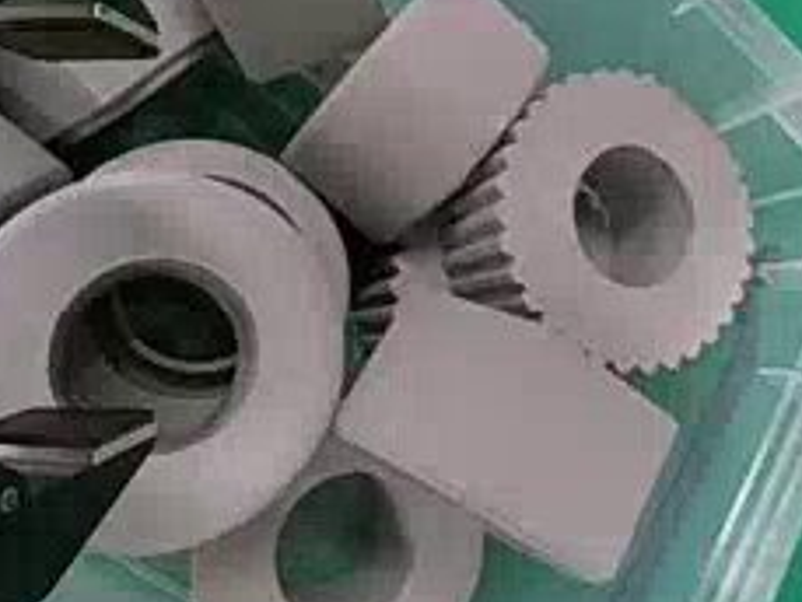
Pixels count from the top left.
Input: In this picture, how far from the camera is the square-edged block located at (488,411), in meters? Leave out the unit.
Output: 0.191
Input: How wide should I open the fingers to get around the square-edged block located at (488,411), in meters? Leave out the unit.
Output: 0.049
Input: Along its longest axis, how long is the square-edged block located at (488,411), in meters? Leave out the unit.
Output: 0.084
